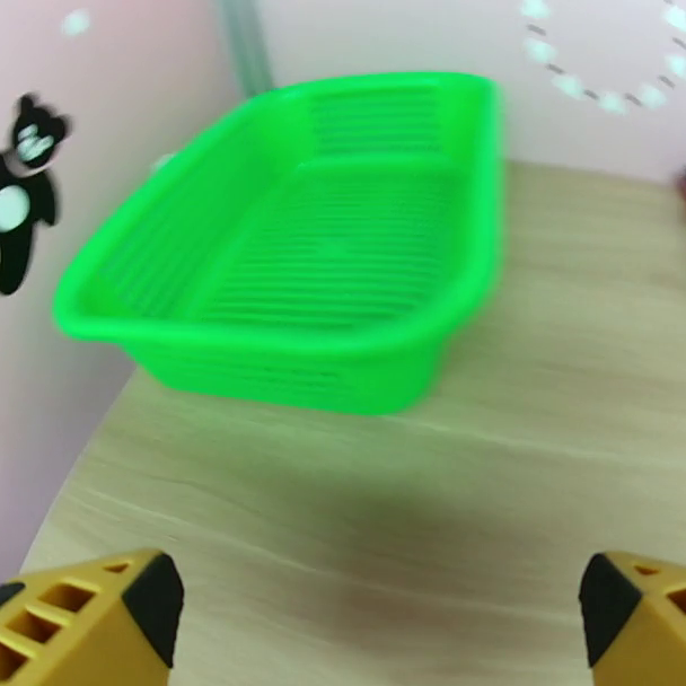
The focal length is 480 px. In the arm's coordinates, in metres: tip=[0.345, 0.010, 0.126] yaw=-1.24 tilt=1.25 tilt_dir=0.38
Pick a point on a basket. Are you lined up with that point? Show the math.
Basket: pixel (302, 261)
Spot straight below the gripper: (419, 650)
Error right in the picture: about -0.076 m
Error up in the picture: about 0.278 m
Picture right, in the arm's axes = (cos(yaw), sin(yaw)) = (cos(-1.24), sin(-1.24)) = (0.325, -0.946)
Picture up, in the arm's axes = (-sin(yaw), cos(yaw)) = (0.946, 0.325)
Move = error right * picture right + error up * picture up = -0.076 * (0.325, -0.946) + 0.278 * (0.946, 0.325) = (0.238, 0.162) m
Goal = tip + move = (0.345, 0.010) + (0.238, 0.162) = (0.583, 0.172) m
Length of the move = sqrt(0.238^2 + 0.162^2) = 0.288 m
Lined up (within 0.02 m)? 0.288 >= 0.02, so no
